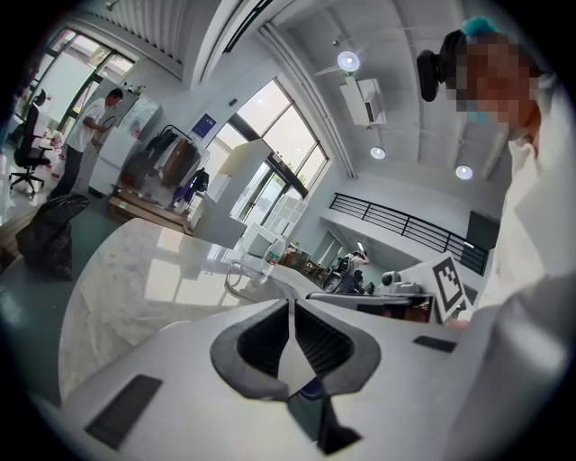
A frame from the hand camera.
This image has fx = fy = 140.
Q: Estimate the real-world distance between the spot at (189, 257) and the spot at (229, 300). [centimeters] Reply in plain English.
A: A string stretched from the spot at (189, 257) to the spot at (229, 300) would measure 21.8 centimeters.
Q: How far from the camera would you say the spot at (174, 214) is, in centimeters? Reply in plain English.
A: The z-distance from the camera to the spot at (174, 214) is 198.8 centimeters.
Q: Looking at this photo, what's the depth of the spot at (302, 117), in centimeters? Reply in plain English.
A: The z-distance from the camera to the spot at (302, 117) is 368.4 centimeters.
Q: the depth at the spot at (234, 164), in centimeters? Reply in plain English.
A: In this image, the depth of the spot at (234, 164) is roughly 184.6 centimeters.
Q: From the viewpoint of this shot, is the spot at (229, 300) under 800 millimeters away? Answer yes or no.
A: Yes
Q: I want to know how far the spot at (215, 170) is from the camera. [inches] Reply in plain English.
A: The distance from the camera to the spot at (215, 170) is 113.9 inches.
